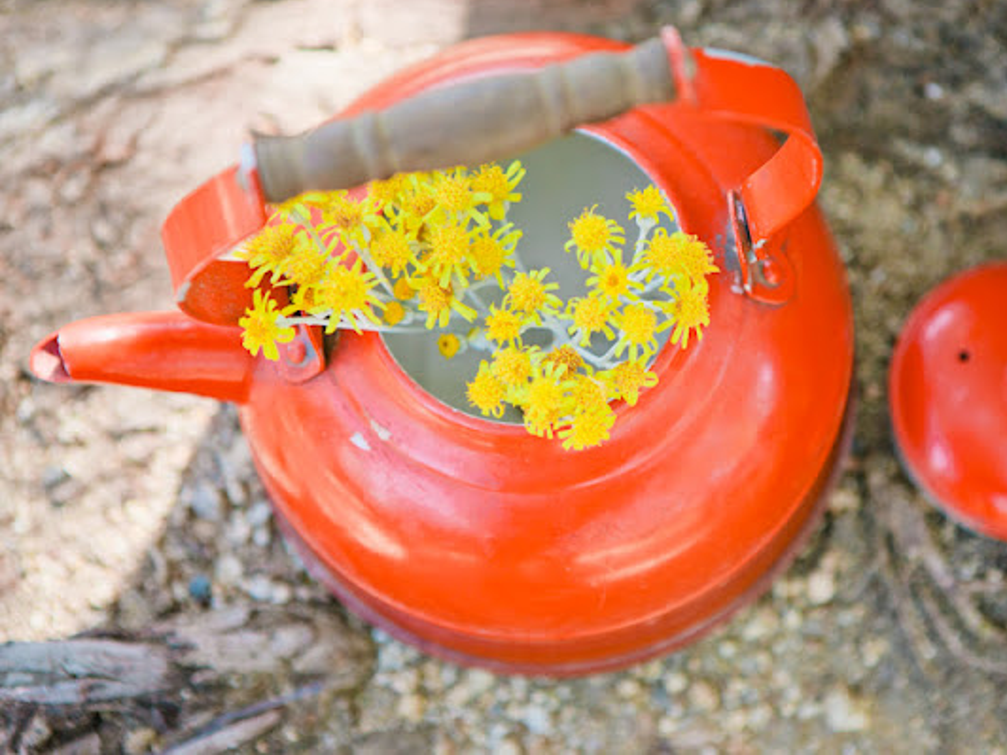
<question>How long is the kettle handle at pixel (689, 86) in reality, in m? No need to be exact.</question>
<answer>0.19 m</answer>
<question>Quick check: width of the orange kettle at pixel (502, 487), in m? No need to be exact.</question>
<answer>0.29 m</answer>
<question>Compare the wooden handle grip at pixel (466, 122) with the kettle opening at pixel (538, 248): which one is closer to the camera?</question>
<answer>the wooden handle grip</answer>
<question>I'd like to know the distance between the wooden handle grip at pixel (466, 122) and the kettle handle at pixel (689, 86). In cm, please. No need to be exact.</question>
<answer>6 cm</answer>
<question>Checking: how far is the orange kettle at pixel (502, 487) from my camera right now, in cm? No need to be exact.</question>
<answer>50 cm</answer>
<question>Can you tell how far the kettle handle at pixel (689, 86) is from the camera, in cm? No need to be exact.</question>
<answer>41 cm</answer>
